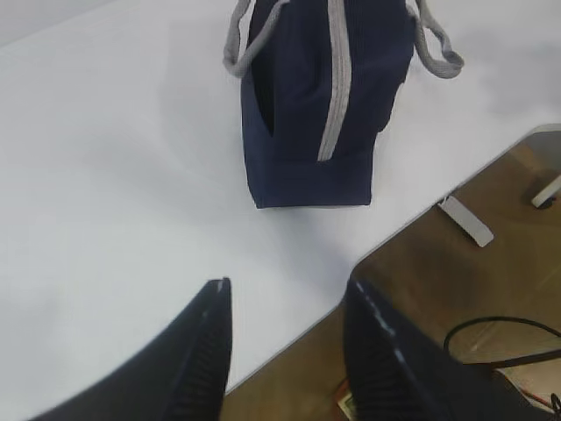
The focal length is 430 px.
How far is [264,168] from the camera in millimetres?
435

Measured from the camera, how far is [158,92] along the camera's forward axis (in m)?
0.61

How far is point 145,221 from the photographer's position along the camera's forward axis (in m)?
0.51

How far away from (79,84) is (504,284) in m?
1.20

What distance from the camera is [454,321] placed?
47.11 inches

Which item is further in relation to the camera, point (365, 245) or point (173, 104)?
point (173, 104)

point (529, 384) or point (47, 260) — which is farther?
point (529, 384)

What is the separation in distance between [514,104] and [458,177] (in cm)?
15.7

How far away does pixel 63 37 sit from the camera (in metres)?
0.67

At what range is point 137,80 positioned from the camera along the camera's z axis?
62.4 cm

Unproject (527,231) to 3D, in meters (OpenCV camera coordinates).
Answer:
(0.754, 0.107, 1.331)

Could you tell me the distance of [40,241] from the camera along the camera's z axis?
1.619ft

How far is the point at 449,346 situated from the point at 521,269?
0.34 meters

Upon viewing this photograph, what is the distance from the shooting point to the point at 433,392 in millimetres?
67

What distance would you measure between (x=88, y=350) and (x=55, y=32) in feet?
1.64

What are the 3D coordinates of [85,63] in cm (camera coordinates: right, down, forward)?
(-28.8, -19.5, 64.1)

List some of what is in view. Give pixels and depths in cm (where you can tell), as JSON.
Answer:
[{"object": "lunch bag", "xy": [307, 115], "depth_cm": 36.5}, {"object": "white bracket", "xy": [466, 220], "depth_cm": 132.8}, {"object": "black cable", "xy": [496, 318]}]

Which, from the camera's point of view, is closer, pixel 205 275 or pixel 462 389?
pixel 462 389
